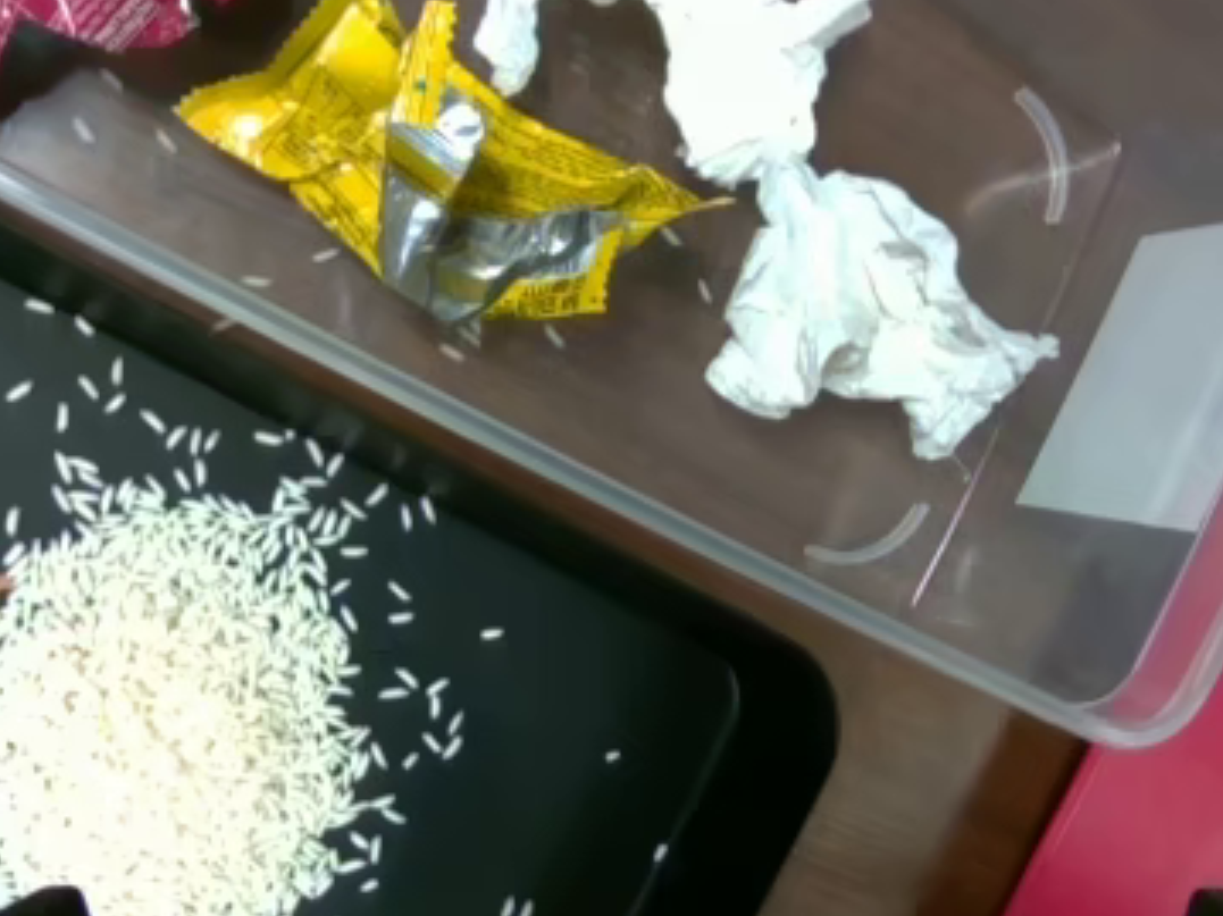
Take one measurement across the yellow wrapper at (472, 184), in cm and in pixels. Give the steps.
True span ≈ 8.8 cm
Endpoints: (291, 42), (604, 288)
Span in the image = √((604 − 291)² + (288 − 42)²) = 398 px
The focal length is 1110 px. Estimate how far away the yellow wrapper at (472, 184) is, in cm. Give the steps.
Distance = focal length × true span ÷ span in the image = 1110 × 8.8 ÷ 398 = 24.5 cm
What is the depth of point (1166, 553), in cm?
23.8
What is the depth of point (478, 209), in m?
0.24
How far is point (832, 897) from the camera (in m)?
0.32
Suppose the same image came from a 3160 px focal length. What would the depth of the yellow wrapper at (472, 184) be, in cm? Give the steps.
Distance = focal length × true span ÷ span in the image = 3160 × 8.8 ÷ 398 = 69.9 cm
